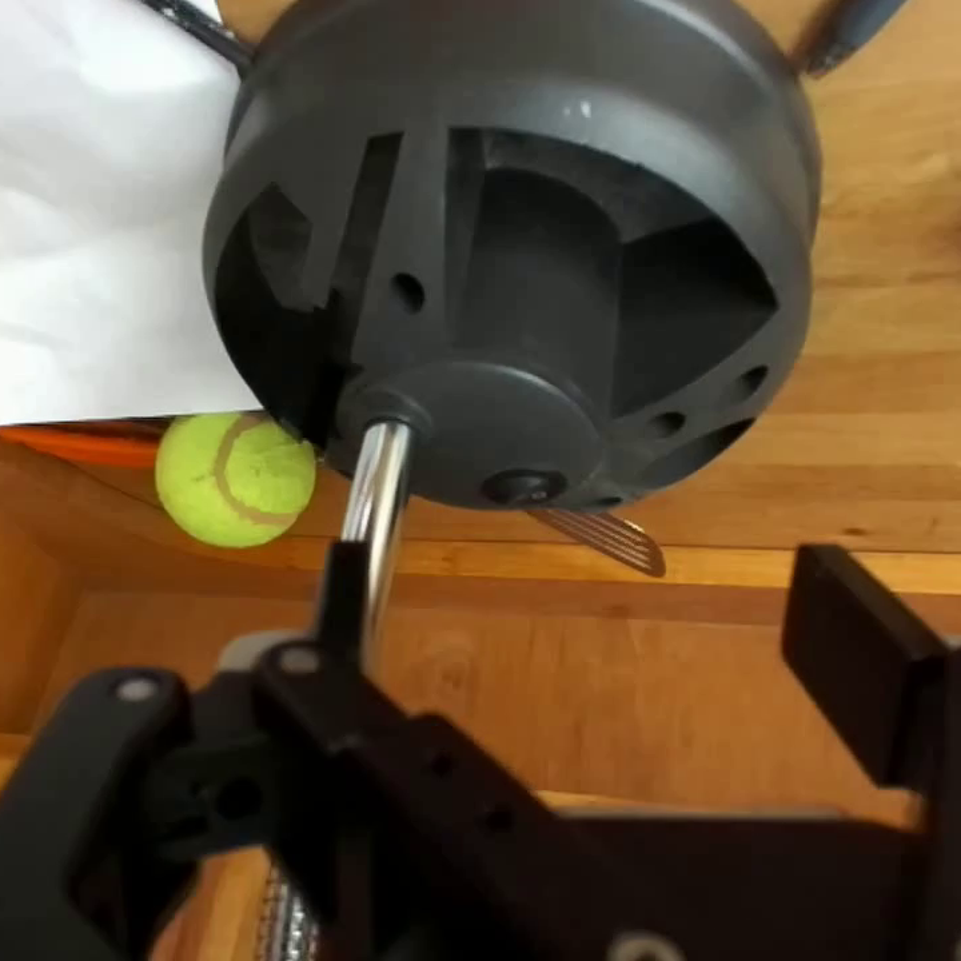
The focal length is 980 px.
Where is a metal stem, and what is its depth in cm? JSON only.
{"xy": [379, 501], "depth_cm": 23.3}
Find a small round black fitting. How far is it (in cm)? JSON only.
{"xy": [522, 486], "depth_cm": 25.3}
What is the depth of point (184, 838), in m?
0.114
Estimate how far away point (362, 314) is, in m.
0.225
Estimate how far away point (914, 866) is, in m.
0.079
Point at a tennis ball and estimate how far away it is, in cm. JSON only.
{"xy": [235, 477], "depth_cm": 37.1}
